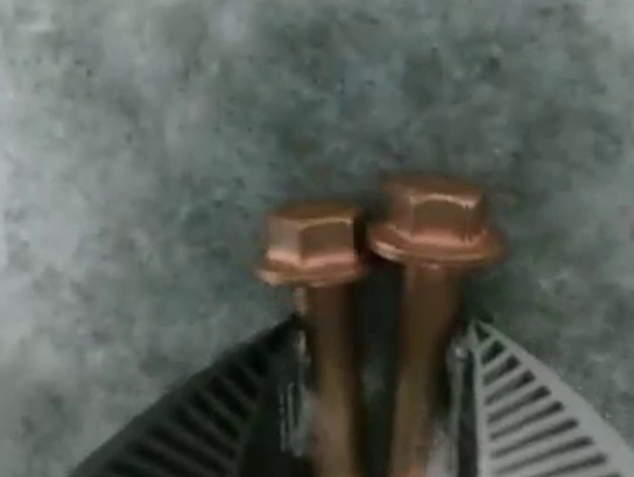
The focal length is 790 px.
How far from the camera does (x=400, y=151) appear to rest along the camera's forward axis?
11.9 centimetres

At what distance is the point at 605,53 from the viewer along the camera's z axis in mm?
108

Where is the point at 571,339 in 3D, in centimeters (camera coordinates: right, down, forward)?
(3.9, 1.5, 11.8)

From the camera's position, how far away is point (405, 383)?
0.12m

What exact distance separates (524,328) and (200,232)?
5.4cm

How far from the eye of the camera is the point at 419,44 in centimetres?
11.4

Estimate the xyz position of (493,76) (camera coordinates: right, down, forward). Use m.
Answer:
(0.025, -0.023, 0.112)

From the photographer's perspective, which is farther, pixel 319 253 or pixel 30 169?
pixel 30 169

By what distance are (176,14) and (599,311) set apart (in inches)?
3.10

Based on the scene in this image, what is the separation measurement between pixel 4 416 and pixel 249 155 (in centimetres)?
7.3

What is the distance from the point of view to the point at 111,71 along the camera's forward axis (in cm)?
12.9

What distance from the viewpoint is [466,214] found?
0.340ft

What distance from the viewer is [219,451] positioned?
0.10m

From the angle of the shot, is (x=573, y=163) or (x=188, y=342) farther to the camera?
(x=188, y=342)

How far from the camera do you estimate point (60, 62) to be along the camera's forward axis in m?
0.13

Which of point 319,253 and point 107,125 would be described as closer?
point 319,253

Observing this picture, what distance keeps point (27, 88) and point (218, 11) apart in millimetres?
37

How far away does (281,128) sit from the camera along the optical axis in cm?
12.3

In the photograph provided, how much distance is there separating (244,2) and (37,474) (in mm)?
97

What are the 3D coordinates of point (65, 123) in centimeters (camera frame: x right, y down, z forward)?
(-4.2, -1.9, 13.4)

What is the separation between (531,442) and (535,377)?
1.2 cm
